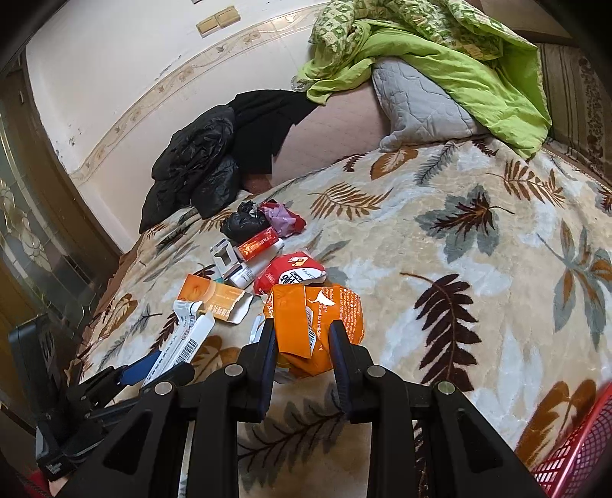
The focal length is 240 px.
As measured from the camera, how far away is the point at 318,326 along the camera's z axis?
0.124m

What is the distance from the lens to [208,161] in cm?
59.9

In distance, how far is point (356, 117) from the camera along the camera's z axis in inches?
22.28

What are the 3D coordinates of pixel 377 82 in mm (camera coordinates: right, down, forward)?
(216, -518, 493)

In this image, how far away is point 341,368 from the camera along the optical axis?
0.084 metres

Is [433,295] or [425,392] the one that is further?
[433,295]

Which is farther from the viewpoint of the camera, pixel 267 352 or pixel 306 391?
pixel 306 391

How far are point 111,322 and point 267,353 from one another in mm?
581

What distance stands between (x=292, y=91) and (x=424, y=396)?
86.7 centimetres

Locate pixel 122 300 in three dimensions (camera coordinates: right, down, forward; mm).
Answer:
(-456, 92, 465)

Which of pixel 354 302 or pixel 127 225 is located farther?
pixel 127 225

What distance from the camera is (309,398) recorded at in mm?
177

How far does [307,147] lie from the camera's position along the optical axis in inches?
24.09

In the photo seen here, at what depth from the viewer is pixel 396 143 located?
0.490 meters

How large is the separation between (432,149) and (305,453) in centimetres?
58.8

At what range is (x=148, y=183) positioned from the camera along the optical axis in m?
0.906

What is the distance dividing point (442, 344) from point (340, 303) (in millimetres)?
106

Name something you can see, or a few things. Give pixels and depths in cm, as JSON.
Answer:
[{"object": "crumpled orange packet", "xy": [318, 310], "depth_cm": 13.1}]
